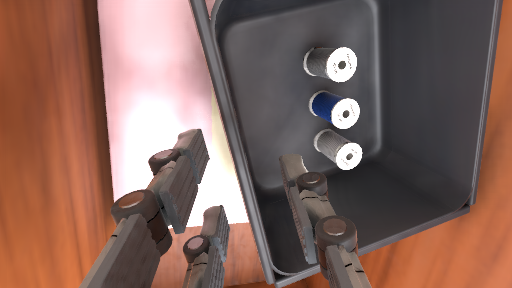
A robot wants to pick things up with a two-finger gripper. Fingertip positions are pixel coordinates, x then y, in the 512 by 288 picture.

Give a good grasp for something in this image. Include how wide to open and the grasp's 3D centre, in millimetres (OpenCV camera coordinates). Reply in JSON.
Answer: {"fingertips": [[319, 129], [341, 83]], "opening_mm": 51, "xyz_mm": [76, -38, 280]}

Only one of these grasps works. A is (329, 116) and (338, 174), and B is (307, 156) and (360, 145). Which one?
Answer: B

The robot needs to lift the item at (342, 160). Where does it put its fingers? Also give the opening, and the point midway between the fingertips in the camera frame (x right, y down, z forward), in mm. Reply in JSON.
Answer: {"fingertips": [[319, 164], [347, 127]], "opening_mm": 50, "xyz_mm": [85, 2, 297]}

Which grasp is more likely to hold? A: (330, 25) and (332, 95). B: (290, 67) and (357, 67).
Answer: B

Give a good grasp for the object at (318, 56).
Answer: [[321, 85], [327, 38]]

